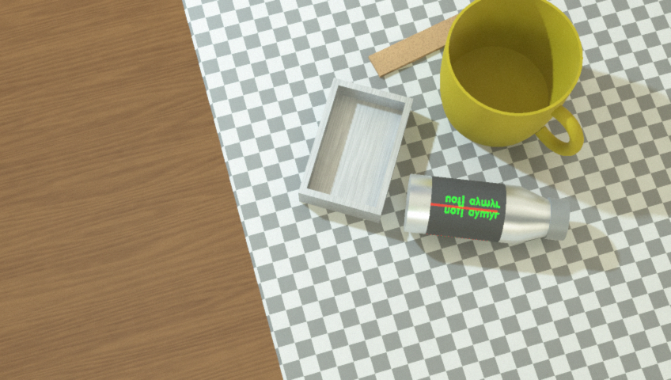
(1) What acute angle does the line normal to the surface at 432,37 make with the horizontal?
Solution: 90 deg.
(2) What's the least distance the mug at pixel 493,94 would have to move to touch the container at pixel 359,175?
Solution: 2.1 centimeters.
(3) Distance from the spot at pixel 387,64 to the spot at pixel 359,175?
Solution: 9.4 centimeters.
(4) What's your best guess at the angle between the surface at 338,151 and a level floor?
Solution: 0 deg.
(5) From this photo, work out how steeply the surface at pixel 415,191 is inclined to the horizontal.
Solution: 6 deg.
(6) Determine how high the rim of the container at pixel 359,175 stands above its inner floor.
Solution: 1.7 centimeters.
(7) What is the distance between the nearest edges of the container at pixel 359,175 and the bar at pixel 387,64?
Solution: 1.9 centimeters.
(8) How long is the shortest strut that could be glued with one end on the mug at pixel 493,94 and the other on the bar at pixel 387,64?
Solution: 1.3 centimeters.
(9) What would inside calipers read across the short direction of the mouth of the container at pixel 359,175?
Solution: 5.2 centimeters.
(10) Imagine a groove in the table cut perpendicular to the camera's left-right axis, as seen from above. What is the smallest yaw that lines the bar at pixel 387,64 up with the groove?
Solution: 61 deg.
